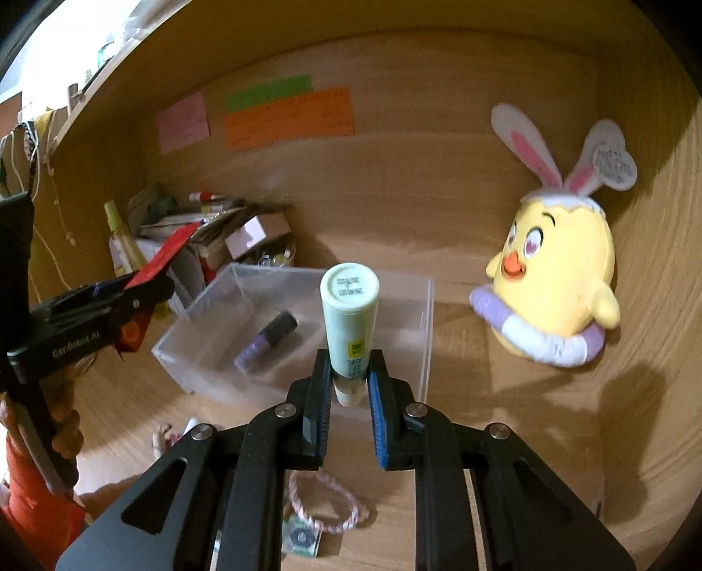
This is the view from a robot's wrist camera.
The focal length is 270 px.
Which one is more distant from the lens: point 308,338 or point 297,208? point 297,208
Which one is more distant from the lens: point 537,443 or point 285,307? point 285,307
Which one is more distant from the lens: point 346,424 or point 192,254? point 192,254
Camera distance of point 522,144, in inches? 8.4 in
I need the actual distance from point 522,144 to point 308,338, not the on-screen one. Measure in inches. 13.4 in
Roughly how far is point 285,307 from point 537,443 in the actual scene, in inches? 13.4 in
